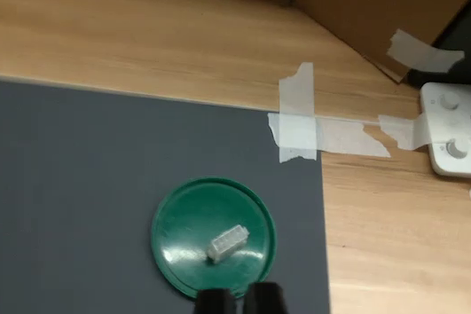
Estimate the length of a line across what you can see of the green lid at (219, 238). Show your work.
Physical size: about 8.7 cm
Endpoints: (151, 238), (275, 238)
Apparent size = 275 - 151 = 124 px
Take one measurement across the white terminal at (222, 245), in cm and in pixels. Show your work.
Physical size: about 3.2 cm
Endpoints: (207, 256), (247, 229)
Apparent size = sqrt((247 - 207)^2 + (256 - 229)^2) = 48 px
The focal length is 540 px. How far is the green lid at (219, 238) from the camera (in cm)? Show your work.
Depth = focal length * physical size / apparent size = 540 * 8.7 / 124 = 37.9 cm
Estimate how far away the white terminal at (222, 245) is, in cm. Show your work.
Depth = focal length * physical size / apparent size = 540 * 3.2 / 48 = 36.0 cm
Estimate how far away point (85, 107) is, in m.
0.41
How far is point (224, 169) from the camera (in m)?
0.40
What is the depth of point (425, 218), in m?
0.41
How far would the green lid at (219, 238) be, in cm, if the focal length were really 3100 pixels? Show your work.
Depth = focal length * physical size / apparent size = 3100 * 8.7 / 124 = 217.5 cm
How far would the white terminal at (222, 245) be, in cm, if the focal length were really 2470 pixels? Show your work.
Depth = focal length * physical size / apparent size = 2470 * 3.2 / 48 = 164.7 cm
